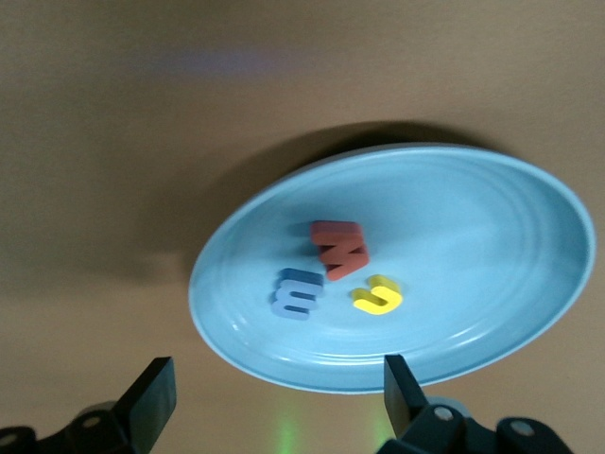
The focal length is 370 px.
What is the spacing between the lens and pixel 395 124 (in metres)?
0.145

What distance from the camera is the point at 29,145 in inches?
5.73

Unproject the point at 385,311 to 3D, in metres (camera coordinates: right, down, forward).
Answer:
(0.047, 0.048, 0.213)

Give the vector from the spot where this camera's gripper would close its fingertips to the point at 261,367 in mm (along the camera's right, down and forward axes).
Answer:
(-17, 29, 70)

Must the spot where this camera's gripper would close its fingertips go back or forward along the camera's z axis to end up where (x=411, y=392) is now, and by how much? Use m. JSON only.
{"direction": "back", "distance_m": 0.045}

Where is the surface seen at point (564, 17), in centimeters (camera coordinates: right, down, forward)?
(8.6, -7.0, 12.0)

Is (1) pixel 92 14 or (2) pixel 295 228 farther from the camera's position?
(2) pixel 295 228

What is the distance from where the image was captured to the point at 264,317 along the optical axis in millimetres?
223

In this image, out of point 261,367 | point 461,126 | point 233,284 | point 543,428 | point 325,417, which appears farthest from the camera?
point 325,417

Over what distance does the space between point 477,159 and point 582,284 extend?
9.1cm

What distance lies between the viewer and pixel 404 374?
0.426 feet

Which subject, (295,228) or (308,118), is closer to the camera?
(308,118)

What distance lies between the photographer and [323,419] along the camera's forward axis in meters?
0.361

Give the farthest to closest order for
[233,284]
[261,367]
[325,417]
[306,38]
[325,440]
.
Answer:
[325,440]
[325,417]
[261,367]
[233,284]
[306,38]

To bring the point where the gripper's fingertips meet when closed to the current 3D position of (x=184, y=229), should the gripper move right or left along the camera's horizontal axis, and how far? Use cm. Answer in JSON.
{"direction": "left", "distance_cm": 4.8}

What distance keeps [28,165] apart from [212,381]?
0.698ft

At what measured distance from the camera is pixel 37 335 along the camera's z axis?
0.241 meters

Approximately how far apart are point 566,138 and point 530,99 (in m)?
0.028

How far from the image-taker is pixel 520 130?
0.486 ft

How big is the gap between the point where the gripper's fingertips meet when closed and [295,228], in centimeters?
6.2

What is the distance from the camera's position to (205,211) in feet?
0.566

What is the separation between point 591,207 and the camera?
0.585ft

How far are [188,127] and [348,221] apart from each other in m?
0.082

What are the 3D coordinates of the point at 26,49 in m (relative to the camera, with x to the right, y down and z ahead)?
(-0.093, -0.060, 0.121)

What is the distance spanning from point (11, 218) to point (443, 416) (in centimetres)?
19.9

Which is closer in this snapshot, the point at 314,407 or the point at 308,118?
the point at 308,118

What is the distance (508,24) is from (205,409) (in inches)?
13.98
